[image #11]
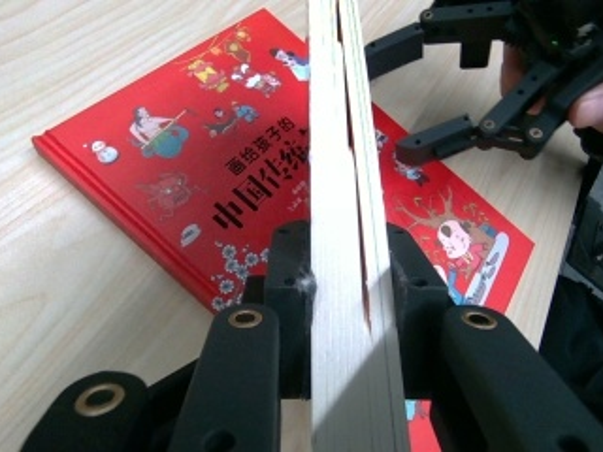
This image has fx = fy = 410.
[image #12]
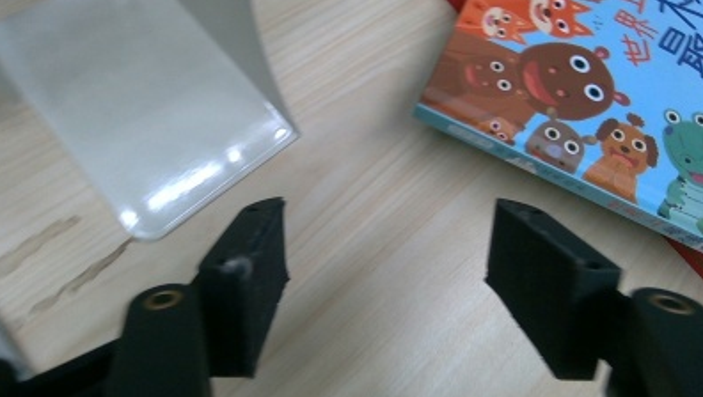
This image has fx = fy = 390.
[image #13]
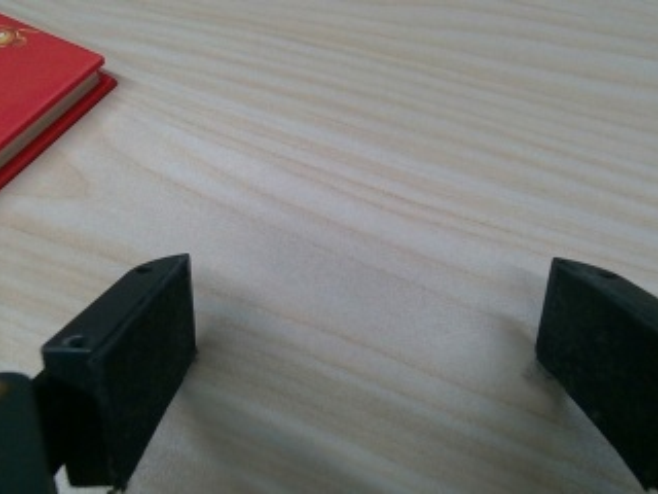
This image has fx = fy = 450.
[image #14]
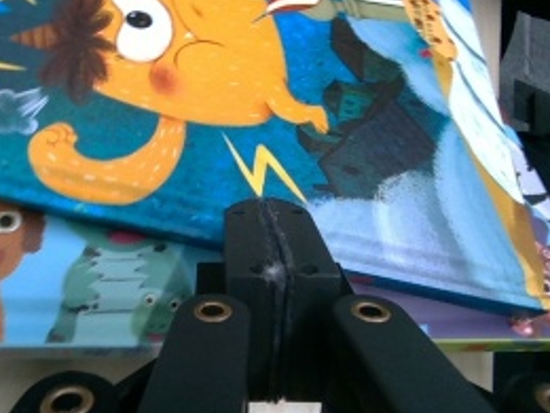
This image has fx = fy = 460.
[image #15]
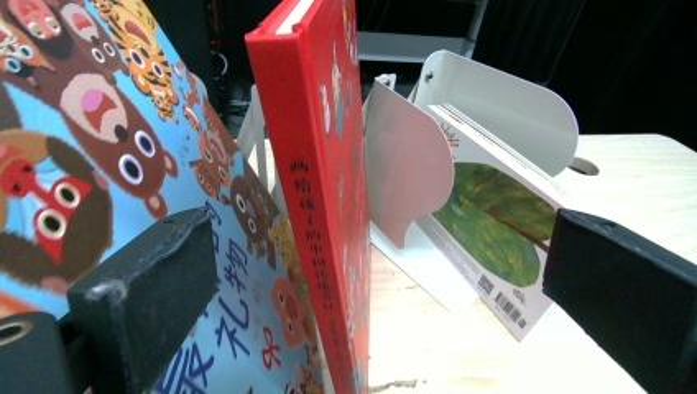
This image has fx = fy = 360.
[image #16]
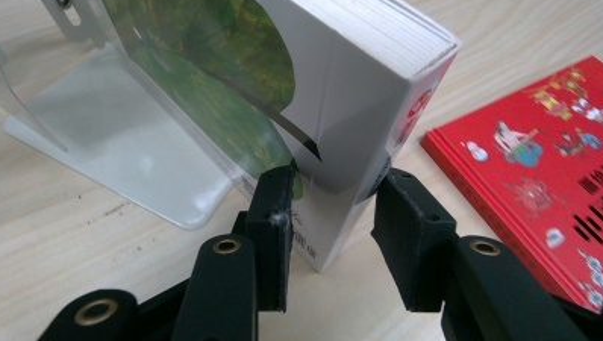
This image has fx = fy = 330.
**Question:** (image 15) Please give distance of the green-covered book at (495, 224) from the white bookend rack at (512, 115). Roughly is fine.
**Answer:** Approx. 4 inches.

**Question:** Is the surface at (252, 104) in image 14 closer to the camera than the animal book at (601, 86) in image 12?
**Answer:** Yes.

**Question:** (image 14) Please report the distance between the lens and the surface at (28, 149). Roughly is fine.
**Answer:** Approx. 4 inches.

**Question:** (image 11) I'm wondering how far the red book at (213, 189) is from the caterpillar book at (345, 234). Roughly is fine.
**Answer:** Approx. 5 inches.

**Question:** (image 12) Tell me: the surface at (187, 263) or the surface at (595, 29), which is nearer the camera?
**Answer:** The surface at (187, 263).

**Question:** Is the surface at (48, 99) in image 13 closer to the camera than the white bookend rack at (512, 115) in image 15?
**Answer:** Yes.

